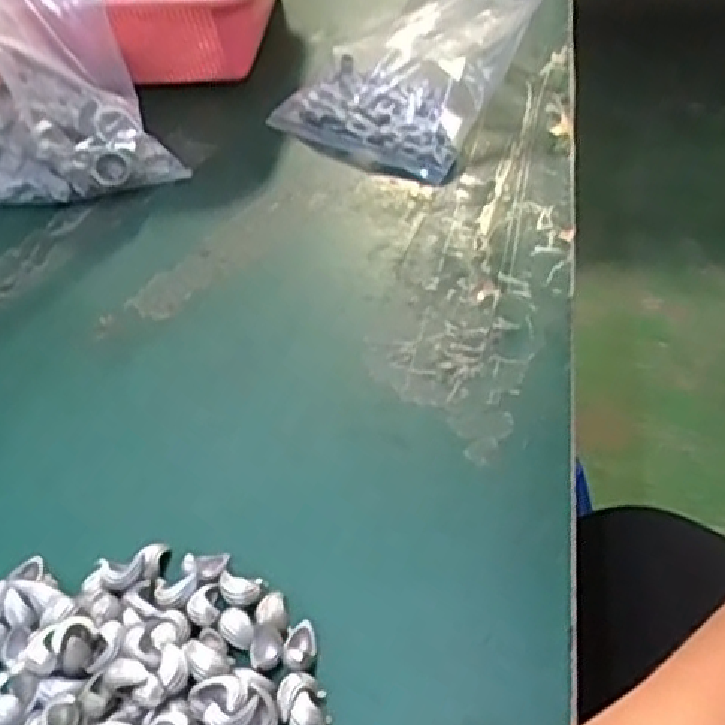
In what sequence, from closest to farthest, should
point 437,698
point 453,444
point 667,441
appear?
point 437,698, point 453,444, point 667,441

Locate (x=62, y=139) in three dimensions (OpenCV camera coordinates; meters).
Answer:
(-0.188, -0.140, 0.581)

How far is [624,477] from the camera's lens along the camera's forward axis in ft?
4.287

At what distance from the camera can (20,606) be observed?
1.224 feet

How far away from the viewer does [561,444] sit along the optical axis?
16.28 inches

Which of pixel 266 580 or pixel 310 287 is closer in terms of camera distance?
pixel 266 580

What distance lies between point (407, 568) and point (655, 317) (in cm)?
113.6

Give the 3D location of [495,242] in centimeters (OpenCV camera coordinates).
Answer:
(7.5, -6.8, 52.0)

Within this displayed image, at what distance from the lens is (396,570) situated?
0.384m

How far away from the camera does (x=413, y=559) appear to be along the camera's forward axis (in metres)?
0.387

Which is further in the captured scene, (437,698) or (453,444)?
(453,444)

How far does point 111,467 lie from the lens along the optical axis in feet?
1.444

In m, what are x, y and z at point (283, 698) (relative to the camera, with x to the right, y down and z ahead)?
(-0.029, 0.124, 0.339)

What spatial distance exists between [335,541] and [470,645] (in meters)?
0.076

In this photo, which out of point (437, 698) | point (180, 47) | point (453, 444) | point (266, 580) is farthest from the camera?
point (180, 47)

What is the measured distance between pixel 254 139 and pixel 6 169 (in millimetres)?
160

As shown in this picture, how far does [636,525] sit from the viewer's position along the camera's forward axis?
1.838ft

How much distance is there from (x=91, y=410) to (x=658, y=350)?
1.091m

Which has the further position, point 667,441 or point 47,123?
point 667,441

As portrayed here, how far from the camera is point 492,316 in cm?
47.9

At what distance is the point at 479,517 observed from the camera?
0.397 metres

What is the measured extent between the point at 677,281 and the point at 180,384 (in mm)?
1283

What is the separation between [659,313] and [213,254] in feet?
3.458
